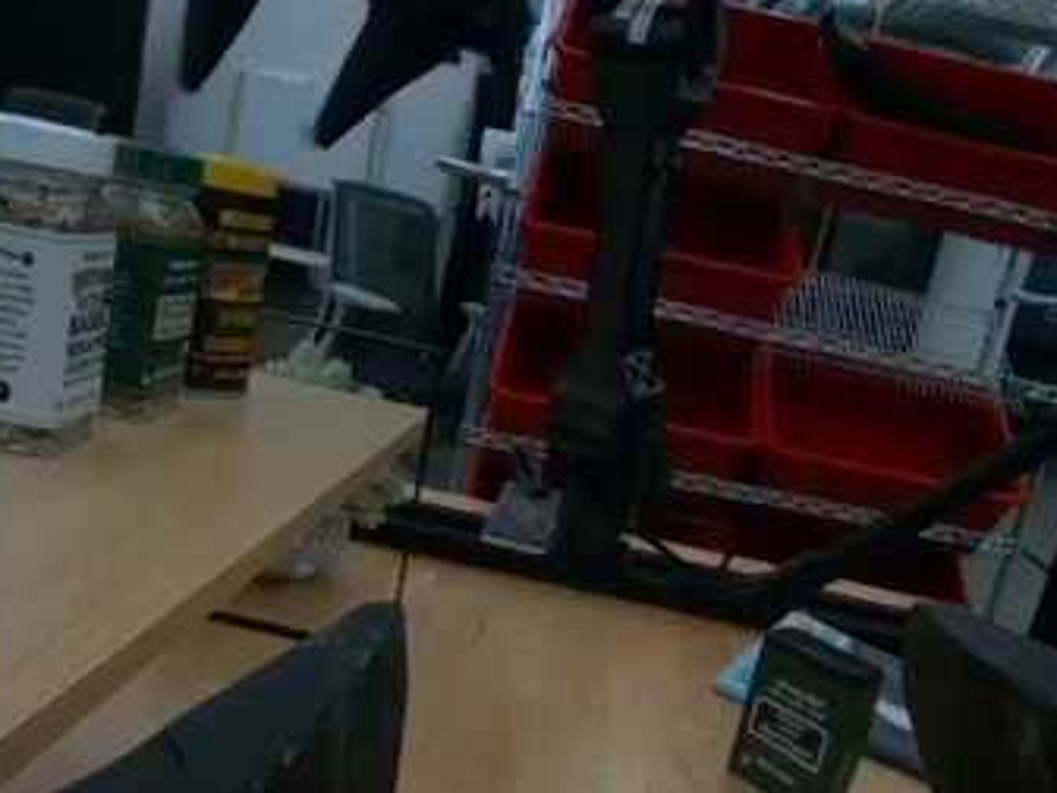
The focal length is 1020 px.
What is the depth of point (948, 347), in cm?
229.8
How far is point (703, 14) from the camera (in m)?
0.64
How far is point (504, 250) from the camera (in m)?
2.10
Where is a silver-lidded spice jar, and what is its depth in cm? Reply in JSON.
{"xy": [23, 259], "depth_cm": 31.9}
